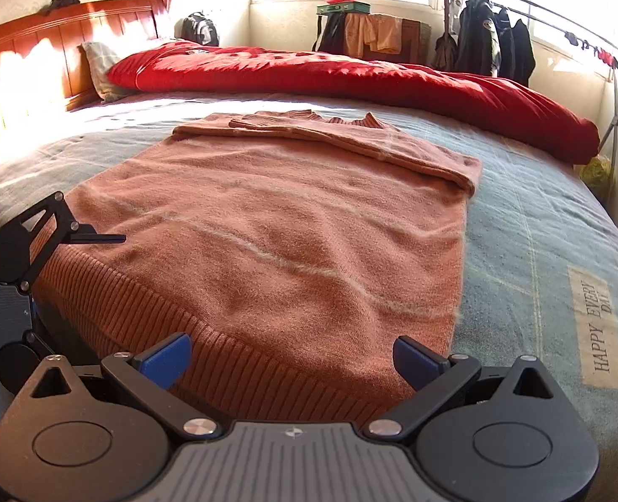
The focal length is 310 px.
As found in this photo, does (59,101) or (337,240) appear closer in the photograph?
(337,240)

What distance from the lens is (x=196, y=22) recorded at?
158.9cm

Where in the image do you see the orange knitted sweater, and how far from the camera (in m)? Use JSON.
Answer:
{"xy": [287, 244], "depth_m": 0.262}

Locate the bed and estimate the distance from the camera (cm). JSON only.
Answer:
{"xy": [536, 244], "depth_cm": 30.1}

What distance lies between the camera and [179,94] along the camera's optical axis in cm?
92.7

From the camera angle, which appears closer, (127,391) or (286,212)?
(127,391)

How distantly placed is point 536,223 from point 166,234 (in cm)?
44.4

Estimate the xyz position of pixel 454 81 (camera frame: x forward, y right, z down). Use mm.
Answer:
(718, 411, -478)

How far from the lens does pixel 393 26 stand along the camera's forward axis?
4.897ft

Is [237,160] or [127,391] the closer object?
[127,391]

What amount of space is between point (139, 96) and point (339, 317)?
1233 mm

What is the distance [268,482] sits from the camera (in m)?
0.04

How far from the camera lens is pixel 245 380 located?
0.18 metres

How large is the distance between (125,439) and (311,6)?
9.406ft

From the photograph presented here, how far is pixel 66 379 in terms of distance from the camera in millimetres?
61

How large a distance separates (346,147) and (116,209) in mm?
304

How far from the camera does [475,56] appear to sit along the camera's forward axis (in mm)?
1215

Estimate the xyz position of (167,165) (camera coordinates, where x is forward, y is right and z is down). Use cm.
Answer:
(38.9, -19.3, -12.0)

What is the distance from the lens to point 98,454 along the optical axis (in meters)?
0.04
